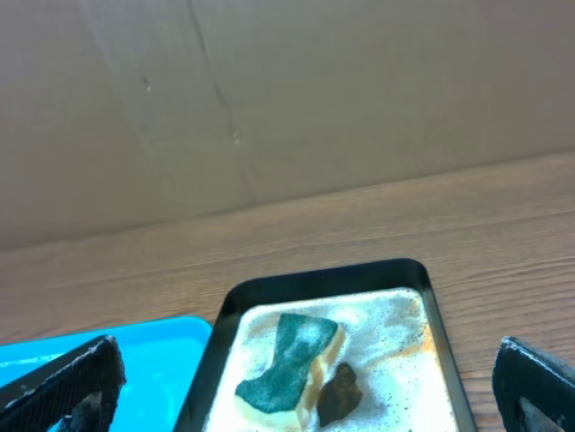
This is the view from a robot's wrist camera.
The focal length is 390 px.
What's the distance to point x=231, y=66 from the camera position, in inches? about 21.7 inches
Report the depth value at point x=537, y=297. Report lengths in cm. about 32.1 centimetres
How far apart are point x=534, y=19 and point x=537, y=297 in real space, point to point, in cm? about 36.6 centimetres
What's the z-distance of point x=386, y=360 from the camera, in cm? about 29.2 centimetres
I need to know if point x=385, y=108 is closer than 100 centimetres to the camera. yes
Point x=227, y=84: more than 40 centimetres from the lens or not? yes
